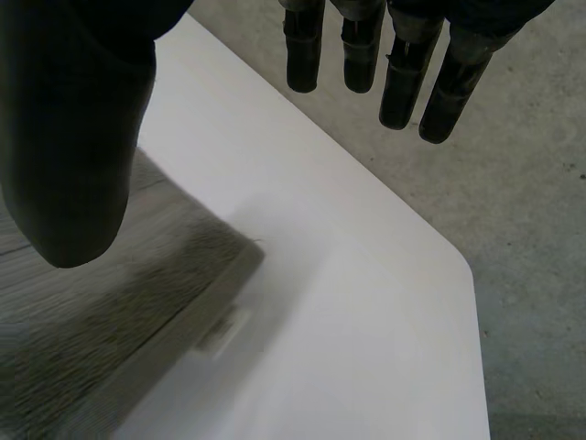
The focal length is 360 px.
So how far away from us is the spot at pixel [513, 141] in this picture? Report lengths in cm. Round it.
54 cm
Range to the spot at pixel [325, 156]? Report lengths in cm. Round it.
57 cm
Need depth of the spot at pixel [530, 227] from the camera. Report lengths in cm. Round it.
58 cm
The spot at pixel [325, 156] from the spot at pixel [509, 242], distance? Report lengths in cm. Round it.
34 cm
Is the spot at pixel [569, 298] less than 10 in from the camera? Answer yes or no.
no
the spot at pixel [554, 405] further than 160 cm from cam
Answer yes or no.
no
